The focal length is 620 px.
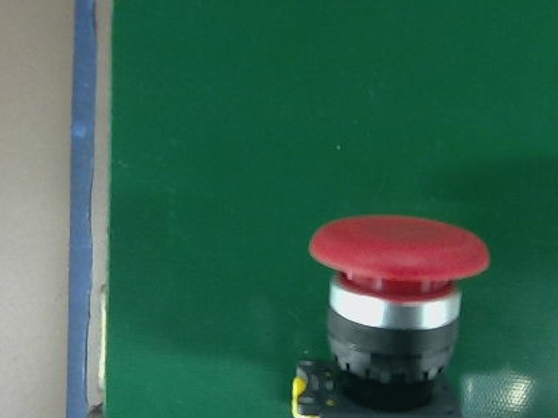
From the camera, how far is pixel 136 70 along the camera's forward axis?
186mm

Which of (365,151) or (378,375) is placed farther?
(365,151)

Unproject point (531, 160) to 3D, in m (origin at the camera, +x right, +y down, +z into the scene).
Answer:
(0.069, -0.013, 0.167)

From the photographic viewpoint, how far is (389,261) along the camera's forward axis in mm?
135

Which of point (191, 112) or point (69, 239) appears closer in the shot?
point (191, 112)

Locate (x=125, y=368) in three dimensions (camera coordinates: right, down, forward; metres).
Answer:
(-0.047, 0.049, 0.194)

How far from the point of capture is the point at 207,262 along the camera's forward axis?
0.613ft

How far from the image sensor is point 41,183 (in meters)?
0.270

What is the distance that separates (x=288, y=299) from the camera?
18.3 cm

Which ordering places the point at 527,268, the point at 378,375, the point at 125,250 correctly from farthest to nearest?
1. the point at 125,250
2. the point at 527,268
3. the point at 378,375

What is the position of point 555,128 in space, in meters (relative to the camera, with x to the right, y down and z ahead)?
(0.075, -0.022, 0.165)

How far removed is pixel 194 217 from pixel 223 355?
4.3cm

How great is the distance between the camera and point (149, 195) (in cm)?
18.8

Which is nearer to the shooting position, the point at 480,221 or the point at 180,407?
the point at 480,221

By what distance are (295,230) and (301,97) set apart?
38 mm

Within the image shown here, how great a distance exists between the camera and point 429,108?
0.171 meters

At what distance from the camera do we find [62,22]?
262mm

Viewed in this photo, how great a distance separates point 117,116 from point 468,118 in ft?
0.331

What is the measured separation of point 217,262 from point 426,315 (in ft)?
0.237

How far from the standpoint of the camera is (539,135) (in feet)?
0.543

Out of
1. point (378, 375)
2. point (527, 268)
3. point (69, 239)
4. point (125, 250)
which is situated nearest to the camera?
point (378, 375)

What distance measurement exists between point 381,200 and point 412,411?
0.062m

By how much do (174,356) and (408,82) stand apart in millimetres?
107
